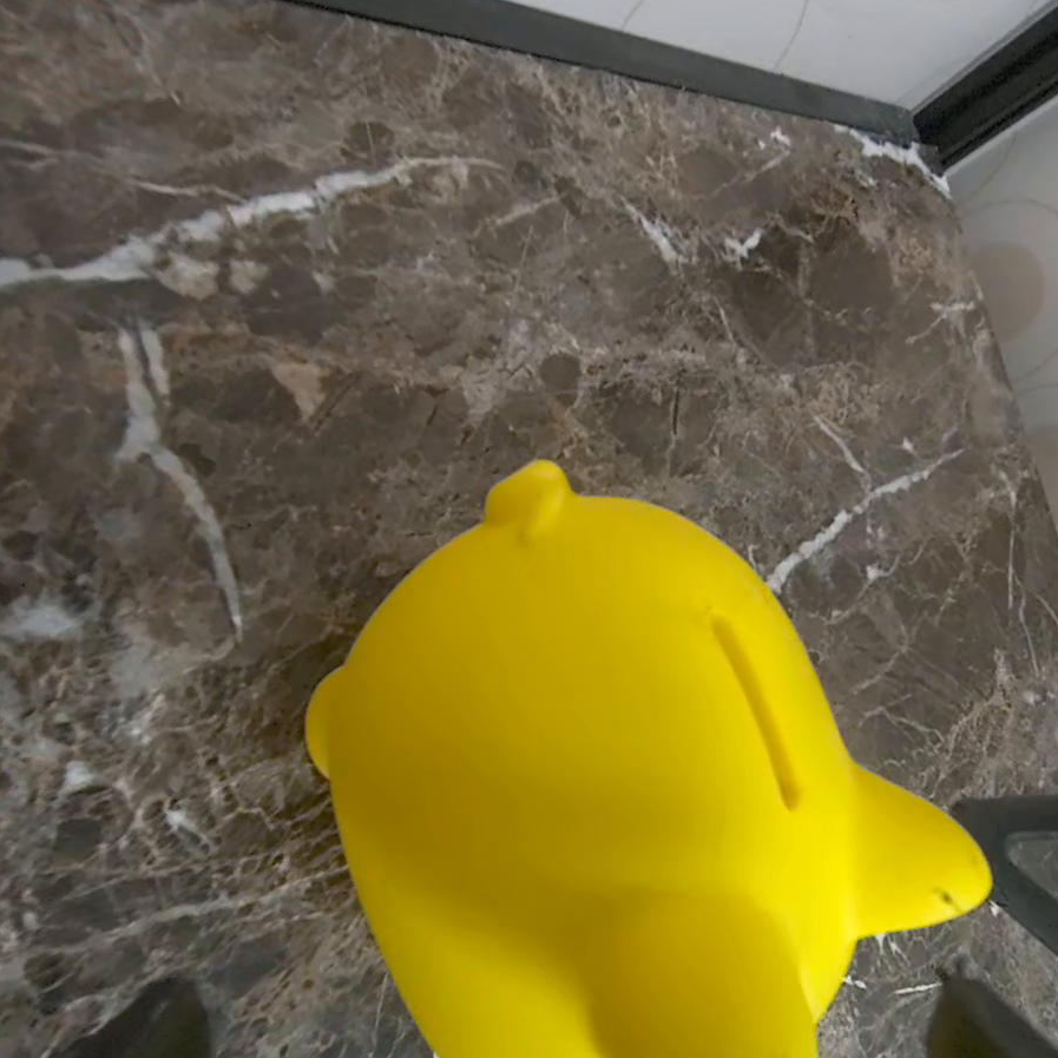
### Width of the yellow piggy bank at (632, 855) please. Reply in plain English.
Looks like 9.4 cm.

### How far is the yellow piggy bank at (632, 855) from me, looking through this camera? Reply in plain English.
Close to 11.8 cm.

